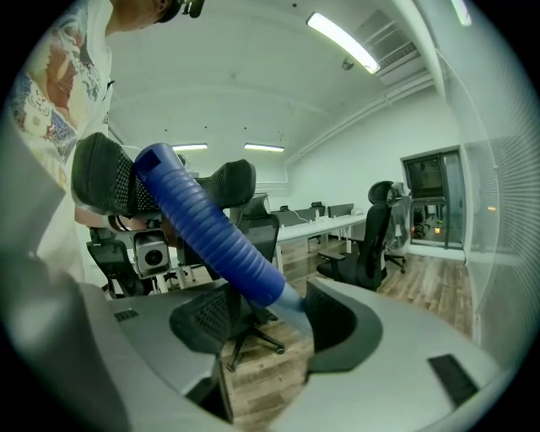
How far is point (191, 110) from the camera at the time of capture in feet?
8.00

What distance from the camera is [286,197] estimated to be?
6.01m

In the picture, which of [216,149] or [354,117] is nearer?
[354,117]

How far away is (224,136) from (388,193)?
15.677 ft

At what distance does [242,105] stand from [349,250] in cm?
416.4

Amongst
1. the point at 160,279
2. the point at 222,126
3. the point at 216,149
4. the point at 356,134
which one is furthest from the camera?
the point at 216,149

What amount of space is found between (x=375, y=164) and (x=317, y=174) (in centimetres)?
202.0

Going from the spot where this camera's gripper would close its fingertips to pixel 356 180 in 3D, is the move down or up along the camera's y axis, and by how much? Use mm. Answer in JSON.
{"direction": "up", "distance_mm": 1002}

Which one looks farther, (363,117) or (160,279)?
(363,117)

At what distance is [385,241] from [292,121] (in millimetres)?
4121

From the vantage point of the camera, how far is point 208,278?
2341 millimetres

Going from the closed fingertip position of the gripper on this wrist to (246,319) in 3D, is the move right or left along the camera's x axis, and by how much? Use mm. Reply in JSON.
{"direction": "left", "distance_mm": 167}

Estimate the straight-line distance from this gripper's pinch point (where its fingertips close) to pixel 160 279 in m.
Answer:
1.63

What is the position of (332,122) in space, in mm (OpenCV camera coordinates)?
(1825, -2861, 3174)

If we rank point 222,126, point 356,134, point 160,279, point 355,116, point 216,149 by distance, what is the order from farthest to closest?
point 216,149
point 222,126
point 356,134
point 355,116
point 160,279

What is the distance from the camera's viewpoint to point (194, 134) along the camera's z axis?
11.177ft

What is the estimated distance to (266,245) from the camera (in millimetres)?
1011

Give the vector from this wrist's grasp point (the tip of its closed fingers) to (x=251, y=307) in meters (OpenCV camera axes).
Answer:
(-0.120, 0.518, 0.589)

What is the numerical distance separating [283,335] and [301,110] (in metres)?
4.72

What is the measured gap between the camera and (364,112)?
2.09m

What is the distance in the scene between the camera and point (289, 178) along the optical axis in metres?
5.75

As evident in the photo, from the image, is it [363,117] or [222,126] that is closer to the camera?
[363,117]

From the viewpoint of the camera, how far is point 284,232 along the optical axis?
187.4 centimetres

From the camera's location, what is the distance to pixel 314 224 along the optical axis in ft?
7.48

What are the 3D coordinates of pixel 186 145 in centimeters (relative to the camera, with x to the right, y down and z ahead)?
(-245.8, -202.5, 296.4)

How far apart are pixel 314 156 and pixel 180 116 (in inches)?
172.30

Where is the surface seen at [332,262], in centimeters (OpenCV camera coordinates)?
(57.2, 43.8, 110.0)
